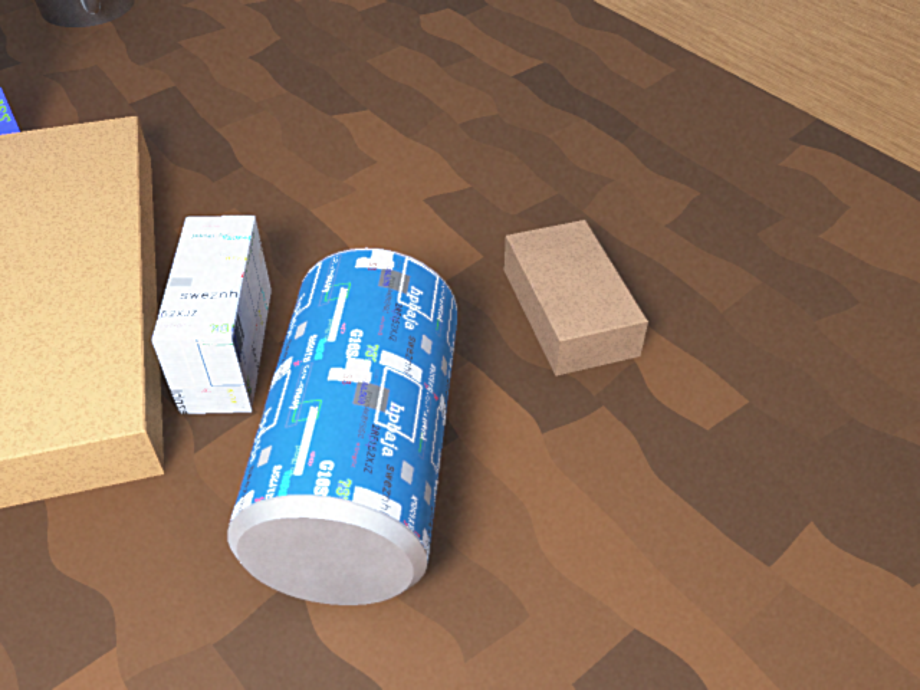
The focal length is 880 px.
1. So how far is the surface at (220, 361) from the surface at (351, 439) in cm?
9.2
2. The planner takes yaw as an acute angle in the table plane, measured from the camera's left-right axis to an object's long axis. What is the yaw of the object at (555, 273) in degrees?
73
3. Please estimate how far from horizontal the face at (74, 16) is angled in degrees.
86
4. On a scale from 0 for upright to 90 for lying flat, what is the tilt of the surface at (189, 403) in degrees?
0
